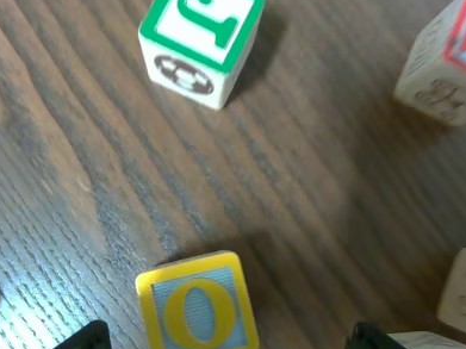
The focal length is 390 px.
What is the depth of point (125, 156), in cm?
13.9
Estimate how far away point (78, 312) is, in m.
0.133
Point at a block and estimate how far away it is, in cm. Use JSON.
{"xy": [193, 291], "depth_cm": 10.7}
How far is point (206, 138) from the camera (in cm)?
14.2
